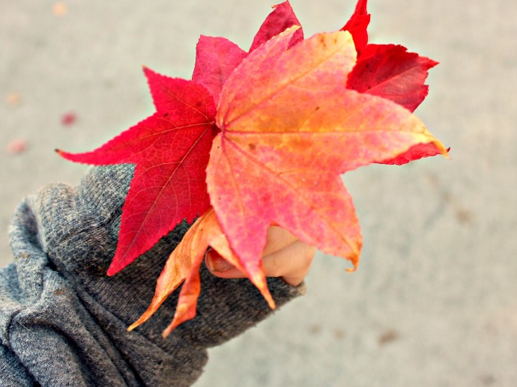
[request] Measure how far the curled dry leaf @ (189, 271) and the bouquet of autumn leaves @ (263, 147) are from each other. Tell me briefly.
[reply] Estimated: 3.4 in.
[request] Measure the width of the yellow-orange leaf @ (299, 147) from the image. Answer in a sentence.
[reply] I'd put it at 5.3 in.
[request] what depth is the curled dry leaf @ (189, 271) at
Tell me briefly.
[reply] 18.5 in, roughly.
